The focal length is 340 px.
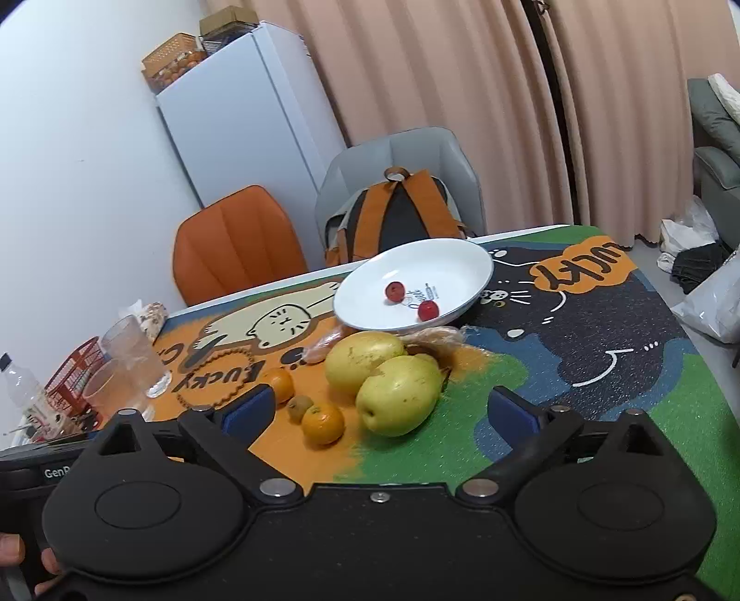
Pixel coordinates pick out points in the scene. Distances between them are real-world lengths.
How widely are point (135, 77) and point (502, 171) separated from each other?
1.654 m

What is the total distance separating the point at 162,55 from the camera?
2.830 feet

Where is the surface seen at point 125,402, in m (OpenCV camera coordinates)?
(-0.362, 0.139, 0.375)

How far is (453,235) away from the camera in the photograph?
29.84 inches

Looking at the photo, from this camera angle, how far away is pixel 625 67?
98.9 cm

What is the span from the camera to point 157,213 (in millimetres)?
1028

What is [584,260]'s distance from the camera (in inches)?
15.86

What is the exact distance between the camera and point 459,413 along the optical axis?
0.942 ft

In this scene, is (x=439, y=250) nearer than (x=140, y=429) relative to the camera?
No

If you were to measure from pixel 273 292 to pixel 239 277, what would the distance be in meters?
0.633

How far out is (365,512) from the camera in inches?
2.03

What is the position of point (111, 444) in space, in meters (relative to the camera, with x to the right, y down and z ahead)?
(-0.071, 0.037, 0.064)

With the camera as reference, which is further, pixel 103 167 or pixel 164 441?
pixel 103 167

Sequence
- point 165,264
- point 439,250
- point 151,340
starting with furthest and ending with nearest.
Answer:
point 165,264
point 151,340
point 439,250

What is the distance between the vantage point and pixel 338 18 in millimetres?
1139

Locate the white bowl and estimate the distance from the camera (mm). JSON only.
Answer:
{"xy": [467, 259], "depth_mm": 447}

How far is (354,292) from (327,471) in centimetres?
25.4

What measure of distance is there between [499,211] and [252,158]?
1120 mm
